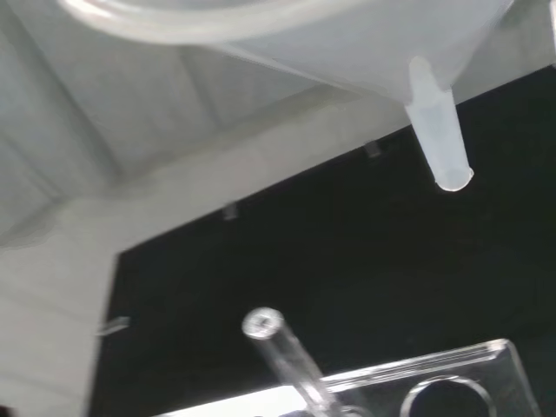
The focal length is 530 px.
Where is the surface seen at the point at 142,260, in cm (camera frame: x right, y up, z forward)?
(-22.2, -8.2, 85.8)

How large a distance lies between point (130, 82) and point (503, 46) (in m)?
0.665

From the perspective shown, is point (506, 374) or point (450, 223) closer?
point (506, 374)

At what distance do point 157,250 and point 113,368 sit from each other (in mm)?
218

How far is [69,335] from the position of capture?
1.177 meters

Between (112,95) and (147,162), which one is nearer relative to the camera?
(112,95)

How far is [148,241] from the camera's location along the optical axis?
0.895 metres

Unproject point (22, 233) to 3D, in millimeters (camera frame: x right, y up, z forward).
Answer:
(-528, -49, 1096)

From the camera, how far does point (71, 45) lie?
2.911 feet

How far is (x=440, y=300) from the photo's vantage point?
56.1 cm

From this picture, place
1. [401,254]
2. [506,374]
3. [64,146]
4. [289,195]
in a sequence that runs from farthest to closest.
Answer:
[64,146]
[289,195]
[401,254]
[506,374]

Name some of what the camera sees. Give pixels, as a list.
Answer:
- funnel [304,36]

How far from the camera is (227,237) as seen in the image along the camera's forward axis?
0.808 metres

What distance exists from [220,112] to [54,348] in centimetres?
62.8

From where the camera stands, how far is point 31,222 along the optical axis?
1.096m

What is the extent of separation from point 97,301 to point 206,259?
1.717 feet

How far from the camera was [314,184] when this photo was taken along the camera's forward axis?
0.818m

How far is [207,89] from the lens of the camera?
100.1cm
